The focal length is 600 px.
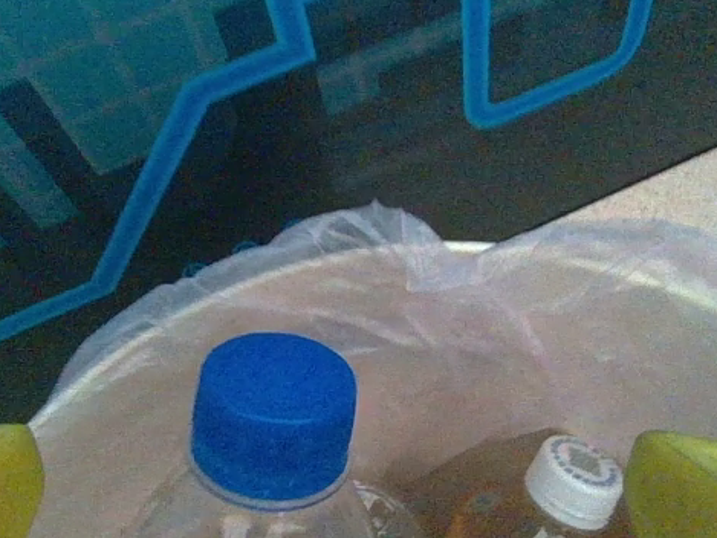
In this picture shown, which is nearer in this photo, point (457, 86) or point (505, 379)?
point (505, 379)

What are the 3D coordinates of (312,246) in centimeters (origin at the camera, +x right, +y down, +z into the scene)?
(-1.3, -0.6, 16.7)

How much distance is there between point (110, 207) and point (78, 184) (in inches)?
0.95

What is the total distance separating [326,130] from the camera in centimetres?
34.7

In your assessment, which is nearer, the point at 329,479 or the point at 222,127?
the point at 329,479

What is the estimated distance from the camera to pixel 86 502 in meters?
0.18

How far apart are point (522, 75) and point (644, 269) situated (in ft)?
0.86

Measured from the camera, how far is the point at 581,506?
0.702 feet

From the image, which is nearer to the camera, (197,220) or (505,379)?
(505,379)

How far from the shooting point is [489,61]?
358 millimetres

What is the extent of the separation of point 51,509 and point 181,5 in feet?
0.68

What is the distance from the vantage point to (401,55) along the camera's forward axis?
328mm

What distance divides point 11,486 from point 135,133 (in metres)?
0.24

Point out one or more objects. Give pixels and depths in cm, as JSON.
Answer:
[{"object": "white cap", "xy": [572, 479], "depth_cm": 22.0}, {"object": "blue cap", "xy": [274, 418], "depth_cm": 10.6}]

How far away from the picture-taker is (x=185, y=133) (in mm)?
309

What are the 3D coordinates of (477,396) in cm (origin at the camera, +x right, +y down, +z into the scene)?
(4.3, 4.6, 22.1)

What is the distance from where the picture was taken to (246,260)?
165mm

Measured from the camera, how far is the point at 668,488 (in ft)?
0.28
